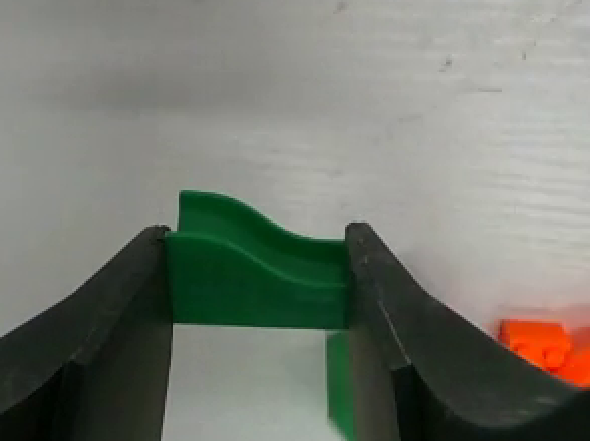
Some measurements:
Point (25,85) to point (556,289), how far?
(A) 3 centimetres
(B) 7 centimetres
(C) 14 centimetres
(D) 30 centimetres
(C) 14 centimetres

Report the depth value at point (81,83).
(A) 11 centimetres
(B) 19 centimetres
(B) 19 centimetres

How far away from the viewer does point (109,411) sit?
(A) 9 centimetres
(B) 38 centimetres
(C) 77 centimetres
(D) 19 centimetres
(A) 9 centimetres

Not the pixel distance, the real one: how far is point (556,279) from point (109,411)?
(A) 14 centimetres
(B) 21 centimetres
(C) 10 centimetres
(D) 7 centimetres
(A) 14 centimetres

